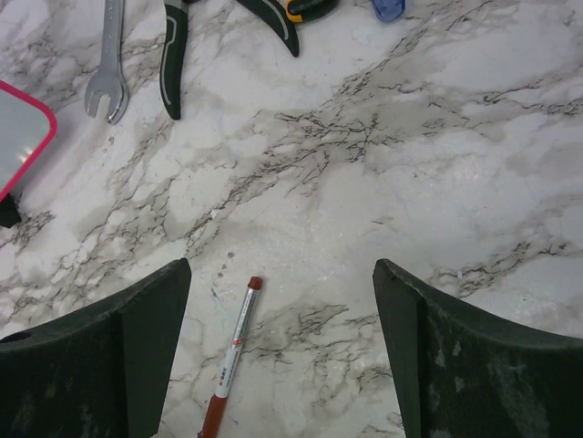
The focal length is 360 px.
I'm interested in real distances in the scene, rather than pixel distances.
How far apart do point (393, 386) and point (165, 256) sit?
211mm

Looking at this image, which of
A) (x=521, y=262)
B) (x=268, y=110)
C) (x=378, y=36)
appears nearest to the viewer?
(x=521, y=262)

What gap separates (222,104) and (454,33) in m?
0.179

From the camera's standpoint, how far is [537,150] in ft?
0.717

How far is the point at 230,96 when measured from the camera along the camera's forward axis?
11.54 inches

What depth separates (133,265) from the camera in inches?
12.77

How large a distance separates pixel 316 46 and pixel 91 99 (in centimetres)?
22.2

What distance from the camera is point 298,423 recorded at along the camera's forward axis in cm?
26.8

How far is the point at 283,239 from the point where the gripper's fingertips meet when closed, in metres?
0.126

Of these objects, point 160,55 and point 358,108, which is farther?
point 160,55

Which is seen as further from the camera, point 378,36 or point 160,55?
point 160,55

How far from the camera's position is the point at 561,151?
0.214 metres

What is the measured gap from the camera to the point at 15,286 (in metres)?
0.379

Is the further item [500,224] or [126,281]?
[126,281]

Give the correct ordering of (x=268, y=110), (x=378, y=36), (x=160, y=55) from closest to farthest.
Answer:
(x=378, y=36), (x=268, y=110), (x=160, y=55)

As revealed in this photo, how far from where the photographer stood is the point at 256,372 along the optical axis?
28.1 cm

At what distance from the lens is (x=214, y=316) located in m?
0.295

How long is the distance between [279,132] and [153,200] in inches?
5.15

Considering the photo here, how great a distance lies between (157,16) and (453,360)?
0.363 meters

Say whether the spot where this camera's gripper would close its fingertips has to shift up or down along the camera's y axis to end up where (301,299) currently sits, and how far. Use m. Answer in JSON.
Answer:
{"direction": "down", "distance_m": 0.039}

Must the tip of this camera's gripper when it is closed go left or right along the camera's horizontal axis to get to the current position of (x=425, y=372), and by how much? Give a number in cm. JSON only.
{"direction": "right", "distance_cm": 3.9}

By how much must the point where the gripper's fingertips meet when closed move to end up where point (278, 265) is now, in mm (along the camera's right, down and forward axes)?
(-7, 14, 127)

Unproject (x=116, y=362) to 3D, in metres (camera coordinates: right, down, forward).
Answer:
(-0.045, 0.035, 0.089)

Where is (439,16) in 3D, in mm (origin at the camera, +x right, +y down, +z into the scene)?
(98, -138, 239)

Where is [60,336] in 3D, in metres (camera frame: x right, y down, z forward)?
(-0.049, 0.024, 0.074)

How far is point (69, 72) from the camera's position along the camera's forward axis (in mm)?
357
